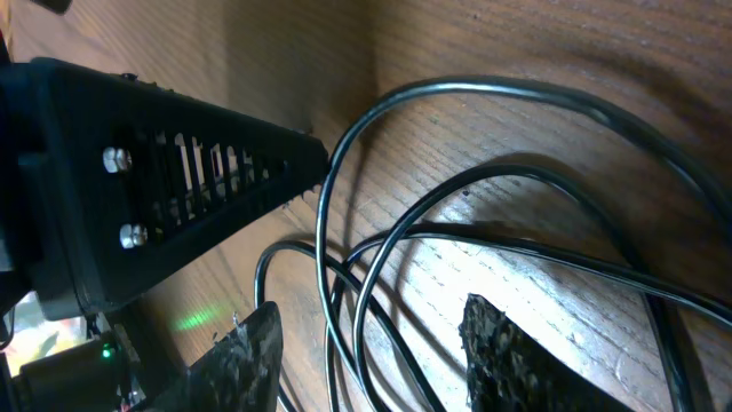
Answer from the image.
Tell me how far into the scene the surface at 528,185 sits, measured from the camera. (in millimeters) Looks like 110 millimeters.
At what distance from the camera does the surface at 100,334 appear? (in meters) Approximately 0.316 meters.
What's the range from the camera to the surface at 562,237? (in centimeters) Close to 10.5 centimeters.
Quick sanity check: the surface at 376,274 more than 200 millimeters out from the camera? no
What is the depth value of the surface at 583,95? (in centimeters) Close to 9.7 centimeters.
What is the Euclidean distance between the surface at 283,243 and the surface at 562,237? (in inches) Around 4.9 inches, point to point.
